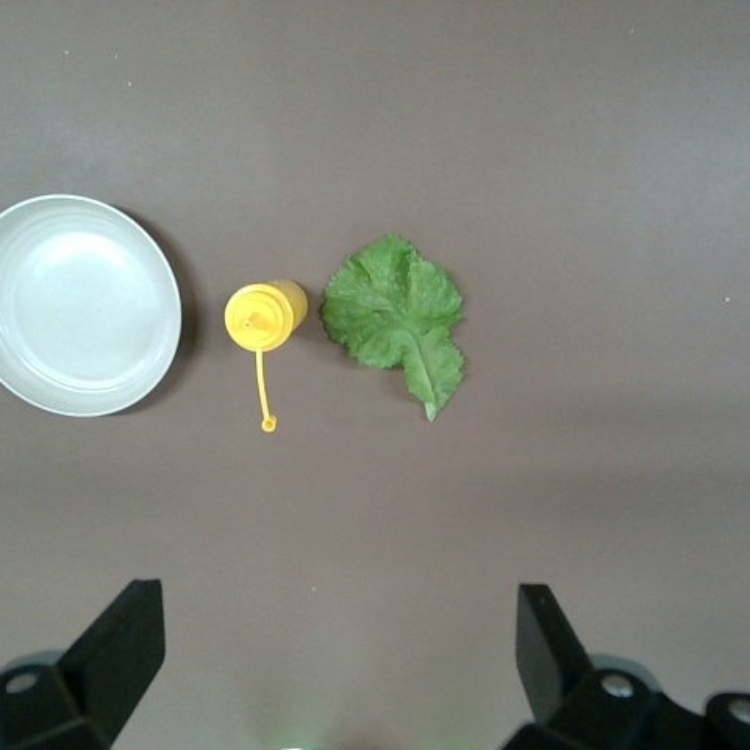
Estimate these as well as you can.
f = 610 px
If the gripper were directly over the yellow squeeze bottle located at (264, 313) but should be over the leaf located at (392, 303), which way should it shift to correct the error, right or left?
right
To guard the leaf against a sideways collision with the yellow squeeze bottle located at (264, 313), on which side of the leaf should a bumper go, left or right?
left
